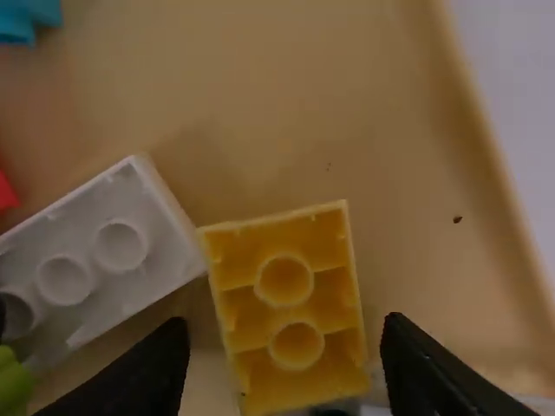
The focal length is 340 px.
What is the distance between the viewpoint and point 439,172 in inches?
3.71

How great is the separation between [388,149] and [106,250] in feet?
0.25

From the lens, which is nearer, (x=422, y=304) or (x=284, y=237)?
(x=284, y=237)

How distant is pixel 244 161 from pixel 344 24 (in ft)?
0.14

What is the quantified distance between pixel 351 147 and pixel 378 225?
0.077ft

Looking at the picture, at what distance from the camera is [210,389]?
0.10 m

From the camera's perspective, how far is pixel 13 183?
8.7 centimetres

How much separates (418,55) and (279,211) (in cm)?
5.4

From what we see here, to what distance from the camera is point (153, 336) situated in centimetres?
7.8

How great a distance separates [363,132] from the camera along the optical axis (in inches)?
3.57

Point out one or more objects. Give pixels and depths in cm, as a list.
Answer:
- upturned yellow brick (288, 303): 8.0 cm
- white brick (105, 251): 8.1 cm

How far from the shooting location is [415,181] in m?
0.10

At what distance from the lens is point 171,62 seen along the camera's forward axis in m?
0.08

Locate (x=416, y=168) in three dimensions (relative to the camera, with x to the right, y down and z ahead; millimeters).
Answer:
(37, -12, 94)

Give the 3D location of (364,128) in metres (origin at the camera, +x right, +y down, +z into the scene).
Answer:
(0.021, -0.022, 0.091)

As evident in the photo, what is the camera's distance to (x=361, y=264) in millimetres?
99

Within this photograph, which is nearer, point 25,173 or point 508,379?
point 25,173
